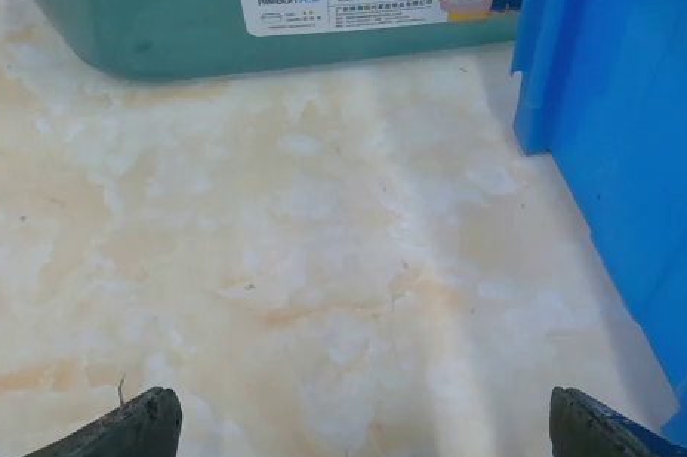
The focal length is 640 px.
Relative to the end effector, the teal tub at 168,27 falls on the left.
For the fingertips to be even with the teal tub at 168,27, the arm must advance 18.2 centimetres.
